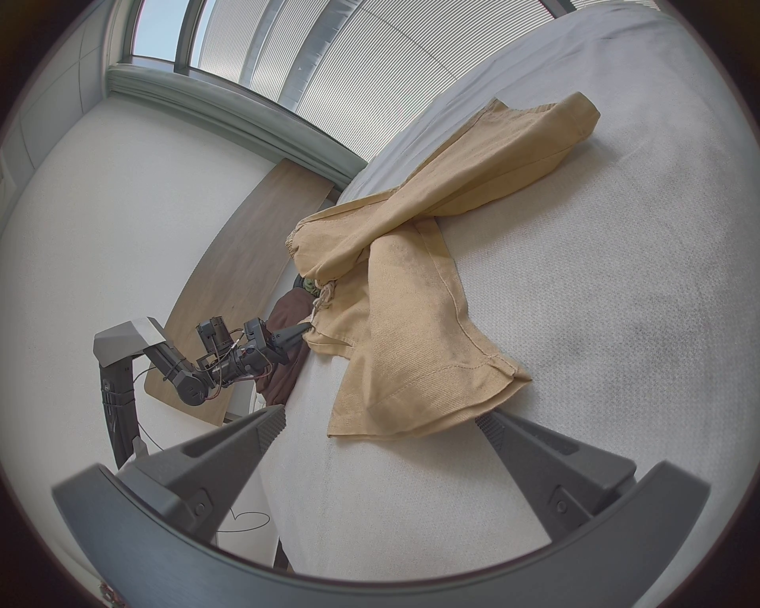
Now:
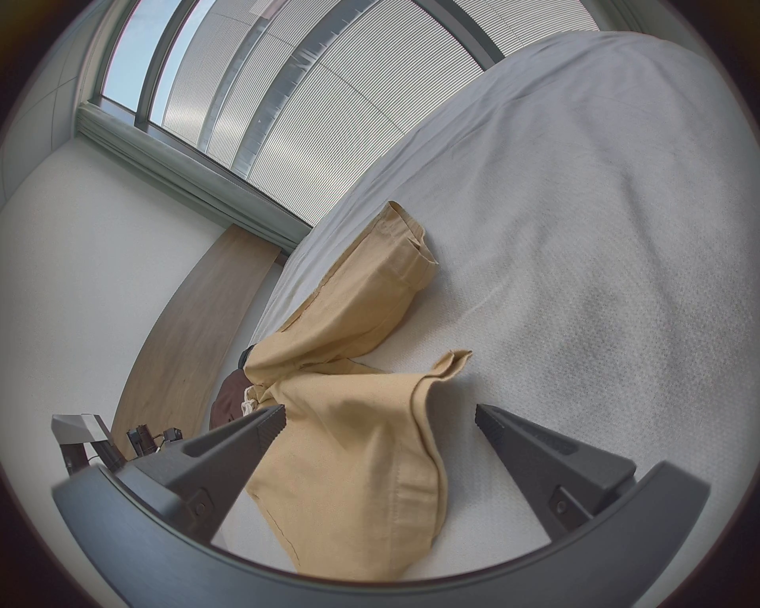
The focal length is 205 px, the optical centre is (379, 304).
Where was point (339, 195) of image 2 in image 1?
[399, 128]
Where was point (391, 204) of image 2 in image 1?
[497, 100]
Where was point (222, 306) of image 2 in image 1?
[274, 236]
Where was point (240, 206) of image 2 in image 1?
[293, 138]
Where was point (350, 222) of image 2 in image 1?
[430, 134]
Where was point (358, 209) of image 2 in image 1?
[437, 124]
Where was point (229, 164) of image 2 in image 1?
[280, 98]
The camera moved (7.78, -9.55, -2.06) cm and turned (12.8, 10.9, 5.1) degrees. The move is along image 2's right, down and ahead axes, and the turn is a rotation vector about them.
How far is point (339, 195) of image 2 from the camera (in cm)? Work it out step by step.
Same point in image 1: (399, 128)
Lens distortion: too large to triangulate
Estimated depth: about 114.2 cm
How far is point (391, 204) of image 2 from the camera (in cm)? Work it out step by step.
Same point in image 1: (497, 100)
Lens distortion: too large to triangulate
Estimated depth: about 28.1 cm
